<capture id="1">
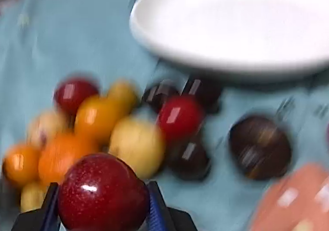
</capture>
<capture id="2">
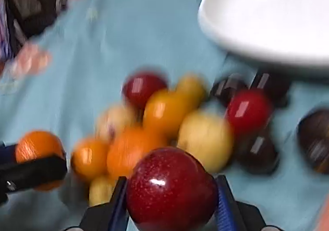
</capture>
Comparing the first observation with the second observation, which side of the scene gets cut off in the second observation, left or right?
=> right
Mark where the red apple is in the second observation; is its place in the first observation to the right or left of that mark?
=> left
